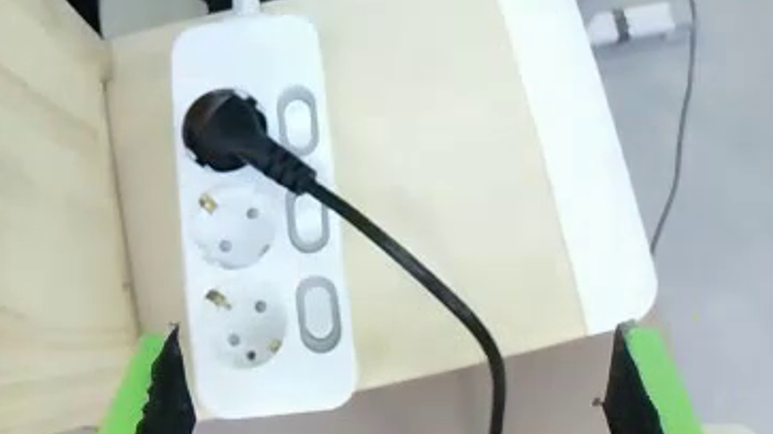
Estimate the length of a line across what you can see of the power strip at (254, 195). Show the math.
Real span ≈ 18.7 cm
Opposite edges: (235, 18), (279, 413)
Apparent span = sqrt((279 - 235)^2 + (413 - 18)^2) = 397 px
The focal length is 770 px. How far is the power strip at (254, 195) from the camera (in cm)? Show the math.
Distance = focal length * real span / apparent span = 770 * 18.7 / 397 = 36.3 cm
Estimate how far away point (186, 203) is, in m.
0.362
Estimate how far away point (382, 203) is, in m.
0.361
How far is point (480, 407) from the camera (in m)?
0.392
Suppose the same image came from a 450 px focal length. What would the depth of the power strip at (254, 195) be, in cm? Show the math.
Distance = focal length * real span / apparent span = 450 * 18.7 / 397 = 21.2 cm
